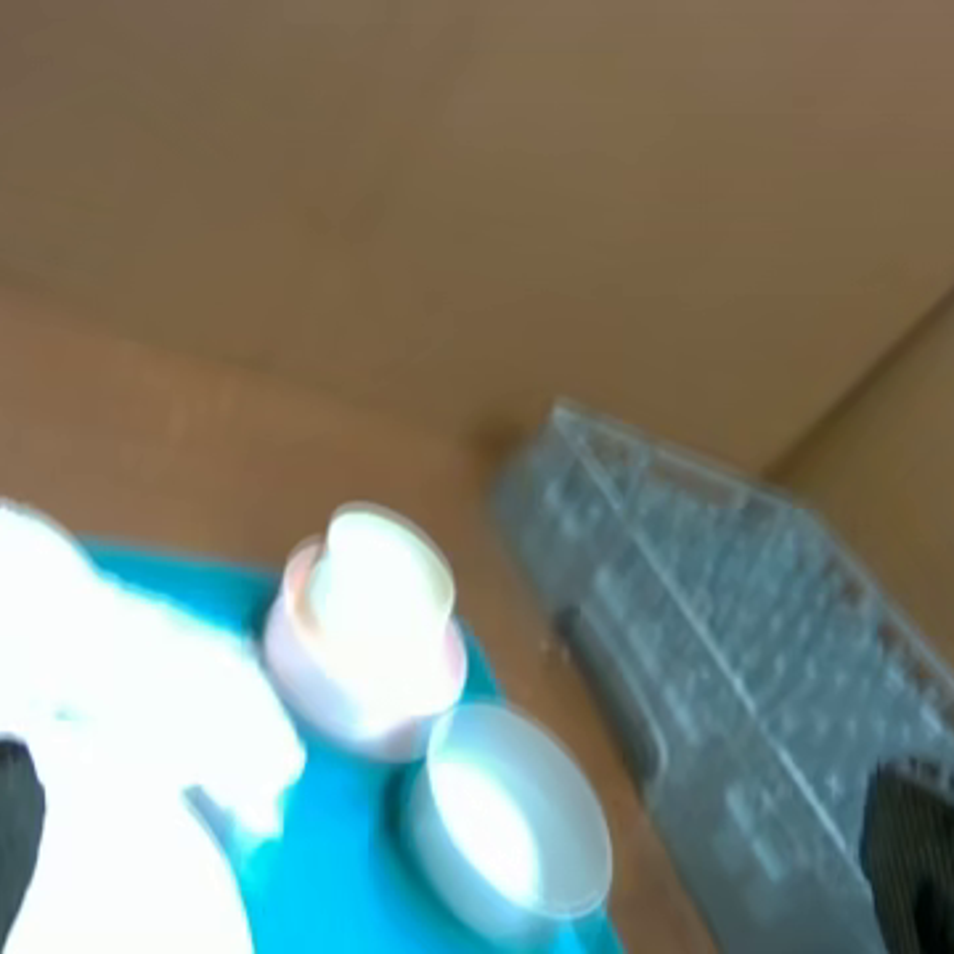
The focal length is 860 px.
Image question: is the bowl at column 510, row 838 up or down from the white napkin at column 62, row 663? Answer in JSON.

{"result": "down"}

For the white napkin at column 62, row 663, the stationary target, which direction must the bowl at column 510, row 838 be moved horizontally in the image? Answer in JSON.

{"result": "left"}

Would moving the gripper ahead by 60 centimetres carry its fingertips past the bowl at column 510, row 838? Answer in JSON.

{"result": true}

